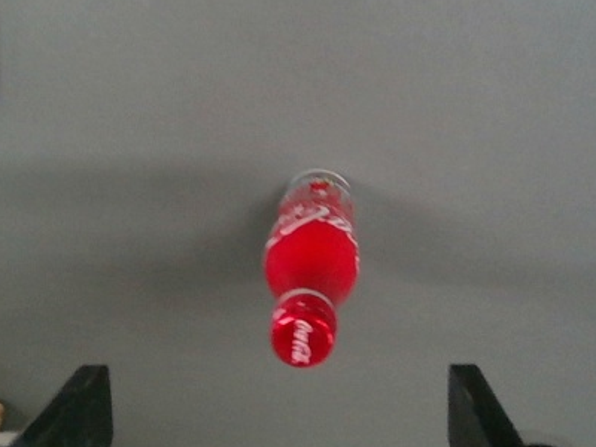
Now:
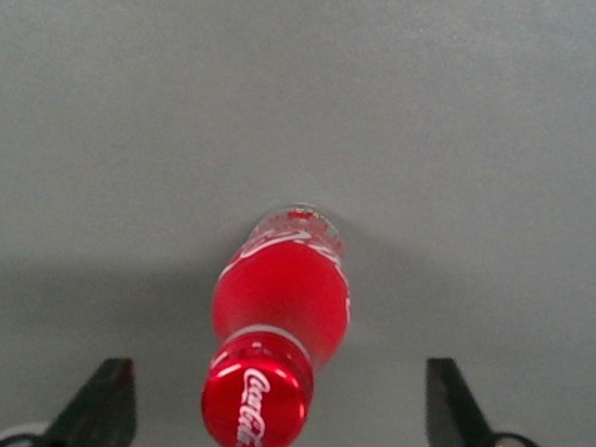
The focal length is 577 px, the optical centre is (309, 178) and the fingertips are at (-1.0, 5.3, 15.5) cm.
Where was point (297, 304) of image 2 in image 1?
[323, 271]
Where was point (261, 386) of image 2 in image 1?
[306, 329]
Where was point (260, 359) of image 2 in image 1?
[304, 314]
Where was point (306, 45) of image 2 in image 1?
[314, 41]
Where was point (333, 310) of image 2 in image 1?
[347, 268]
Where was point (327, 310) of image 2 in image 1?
[343, 269]
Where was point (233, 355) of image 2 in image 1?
[287, 311]
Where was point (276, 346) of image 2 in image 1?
[312, 303]
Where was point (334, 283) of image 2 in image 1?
[347, 249]
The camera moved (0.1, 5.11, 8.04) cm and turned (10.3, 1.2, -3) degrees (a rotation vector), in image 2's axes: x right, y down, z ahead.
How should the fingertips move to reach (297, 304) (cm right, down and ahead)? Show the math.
Same point in image 1: (323, 271)
Lens distortion: small
With the camera's turn undone = (323, 271) rotated by (-10.3, -1.2, 3) degrees = (303, 382)
Shift in y = 382 − 304 = 78 px
Pixels from centre = 382 − 178 = 204 px
Depth = (focal length × move down − pixels from centre × move ahead) / shift = (577 × 5.11 − 204 × 8.04) / 78 = (2948.47 − 1640.16) / 78 = 1308.31 / 78 = 16.8 cm
Right of the camera = (x − centre x) × depth / focal length = (297 − 309) × 16.8 / 577 = -0.3 cm
Down from the camera = (y − centre y) × depth / focal length = (304 − 178) × 16.8 / 577 = 3.7 cm
Offset = (right, down, depth) − fingertips = (-0.3, 3.7, 16.8) − (-1.0, 5.3, 15.5) = (0.7, -1.6, 1.3) cm
Would the fingertips close on that exact spot? no
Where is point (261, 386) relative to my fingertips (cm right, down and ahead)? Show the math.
Same point in image 1: (306, 329)
Lens distortion: small
With the camera's turn undone = (306, 329) rotated by (-10.3, -1.2, 3) degrees = (282, 446)
Shift in y = 446 − 386 = 60 px
Pixels from centre = 446 − 178 = 268 px
Depth = (focal length × move down − pixels from centre × move ahead) / shift = (577 × 5.11 − 268 × 8.04) / 60 = (2948.47 − 2154.72) / 60 = 793.75 / 60 = 13.2 cm
Right of the camera = (x − centre x) × depth / focal length = (261 − 309) × 13.2 / 577 = -1.1 cm
Down from the camera = (y − centre y) × depth / focal length = (386 − 178) × 13.2 / 577 = 4.8 cm
Offset = (right, down, depth) − fingertips = (-1.1, 4.8, 13.2) − (-1.0, 5.3, 15.5) = (-0.1, -0.5, -2.3) cm
Would the fingertips close on that exact spot? yes
